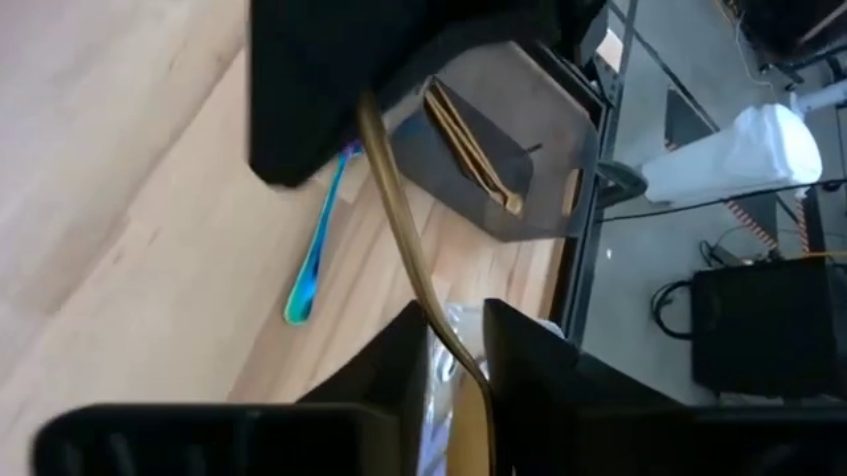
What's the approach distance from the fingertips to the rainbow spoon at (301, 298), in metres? 0.193 metres
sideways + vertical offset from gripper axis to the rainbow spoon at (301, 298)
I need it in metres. left: 0.102 metres, down: 0.100 metres
